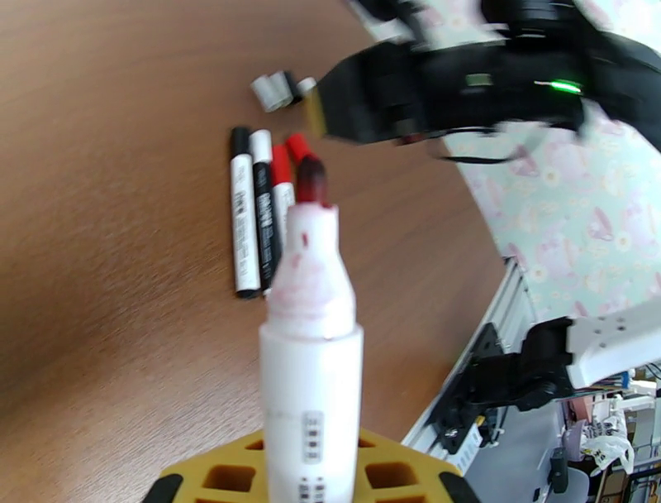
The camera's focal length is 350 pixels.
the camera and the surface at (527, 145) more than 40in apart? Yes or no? No
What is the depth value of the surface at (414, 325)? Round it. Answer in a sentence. The range from the camera to the surface at (414, 325) is 0.35m.
